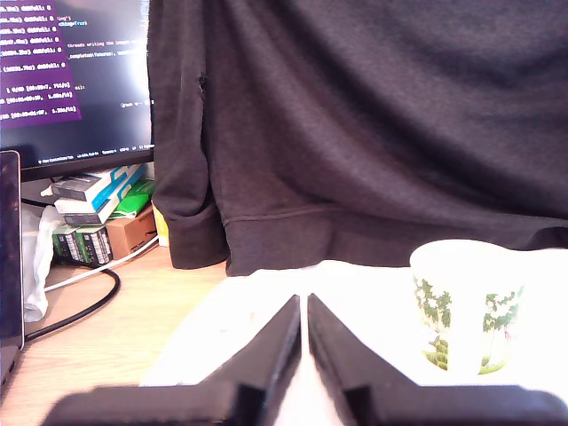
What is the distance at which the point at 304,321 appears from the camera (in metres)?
0.117

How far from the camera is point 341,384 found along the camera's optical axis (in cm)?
7.8

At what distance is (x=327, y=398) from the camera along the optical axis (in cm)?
9.1

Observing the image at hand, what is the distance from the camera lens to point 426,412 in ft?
0.172

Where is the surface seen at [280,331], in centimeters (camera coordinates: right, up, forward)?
(-0.2, -3.1, 10.3)

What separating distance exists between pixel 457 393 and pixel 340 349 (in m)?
0.039

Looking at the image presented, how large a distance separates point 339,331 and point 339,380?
0.022 meters

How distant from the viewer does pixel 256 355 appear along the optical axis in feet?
0.297

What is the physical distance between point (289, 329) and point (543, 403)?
0.199 ft

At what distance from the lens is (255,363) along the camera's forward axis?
87mm

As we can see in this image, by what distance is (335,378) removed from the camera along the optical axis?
8.1 centimetres

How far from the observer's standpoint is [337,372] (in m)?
0.083

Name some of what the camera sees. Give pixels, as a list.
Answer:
- black cable (82,313)
- monitor (72,80)
- cup (466,306)

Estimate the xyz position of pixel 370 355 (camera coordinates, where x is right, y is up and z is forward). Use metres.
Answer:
(0.019, -0.032, 0.090)
